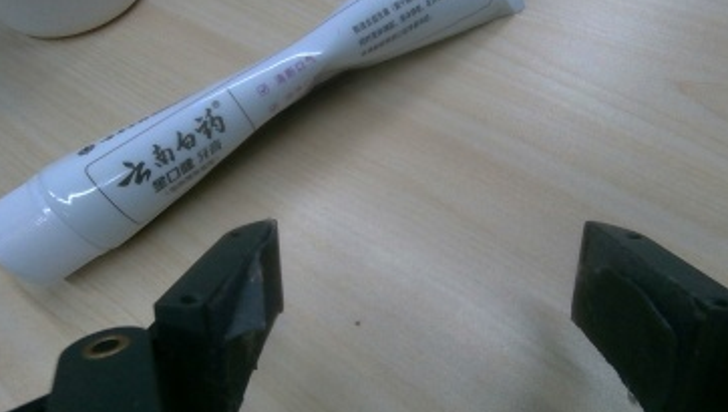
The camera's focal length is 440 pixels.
> Find the depth of the point at (483, 366). Report lengths in inches.
around 4.5 inches
> What's the camera-distance offset of the point at (439, 29) beyond the point at (564, 330) (inches)?
around 1.7 inches
> From the camera's point of view, which is nearer: the point at (53, 210) or the point at (499, 71)?
the point at (53, 210)
> what is distance of the point at (513, 288) to the camera
Report lengths in inches.
around 4.9 inches
